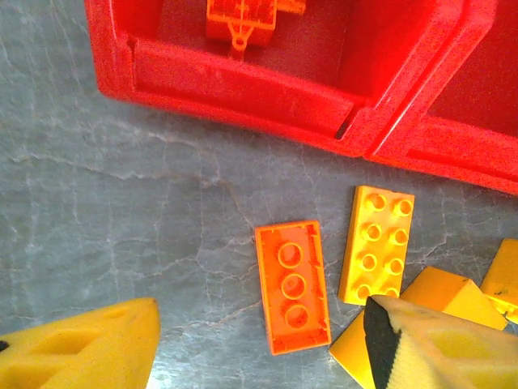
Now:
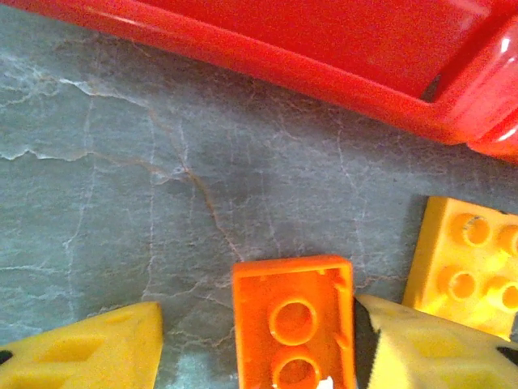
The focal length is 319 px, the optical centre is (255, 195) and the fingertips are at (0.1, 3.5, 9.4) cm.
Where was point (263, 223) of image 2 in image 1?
[263, 206]
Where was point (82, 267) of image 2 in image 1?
[164, 236]
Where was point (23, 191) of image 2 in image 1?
[130, 196]
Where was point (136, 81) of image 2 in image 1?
[189, 132]
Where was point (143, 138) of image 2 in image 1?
[195, 163]
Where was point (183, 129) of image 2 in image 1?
[216, 157]
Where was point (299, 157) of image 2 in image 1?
[281, 168]
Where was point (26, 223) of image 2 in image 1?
[133, 213]
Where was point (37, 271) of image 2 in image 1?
[140, 240]
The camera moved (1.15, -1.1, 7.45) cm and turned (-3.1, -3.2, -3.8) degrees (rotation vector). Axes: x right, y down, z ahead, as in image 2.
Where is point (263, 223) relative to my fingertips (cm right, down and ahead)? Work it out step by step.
Same point in image 1: (263, 206)
Lens distortion: small
With the camera's turn undone = (263, 206) rotated by (3.1, 3.2, 3.8) degrees = (281, 190)
Parallax in y = 190 − 223 = -33 px
Pixels from centre = 190 − 195 = -5 px
Depth = (focal length × move down − pixels from centre × move ahead) ÷ parallax = (319 × (-1.1) − (-5) × 7.45) ÷ (-33) = (-350.9 − (-37.25)) ÷ (-33) = -313.65 ÷ (-33) = 9.5 cm
Right of the camera = (x − centre x) × depth ÷ focal length = (263 − 255) × 9.5 ÷ 319 = 0.2 cm
Down from the camera = (y − centre y) × depth ÷ focal length = (223 − 195) × 9.5 ÷ 319 = 0.8 cm
From the fingertips = (right, down, depth) − fingertips = (0.2, 0.8, 9.5) − (0.1, 3.5, 9.4) = (0.1, -2.7, 0.1) cm
Between the fingers? no
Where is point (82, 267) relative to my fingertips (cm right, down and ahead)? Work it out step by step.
Same point in image 1: (164, 236)
Lens distortion: small
With the camera's turn undone = (164, 236) rotated by (3.1, 3.2, 3.8) degrees = (181, 213)
Parallax in x = 181 − 82 = 99 px
Pixels from centre = 181 − 255 = -74 px
Depth = (focal length × move right − pixels from centre × move ahead) ÷ parallax = (319 × 1.15 − (-74) × 7.45) ÷ 99 = (366.85 − (-551.3)) ÷ 99 = 918.15 ÷ 99 = 9.3 cm
Right of the camera = (x − centre x) × depth ÷ focal length = (82 − 255) × 9.3 ÷ 319 = -5.0 cm
Down from the camera = (y − centre y) × depth ÷ focal length = (267 − 195) × 9.3 ÷ 319 = 2.1 cm
From the fingertips = (right, down, depth) − fingertips = (-5.0, 2.1, 9.3) − (0.1, 3.5, 9.4) = (-5.1, -1.4, -0.1) cm
Between the fingers? no
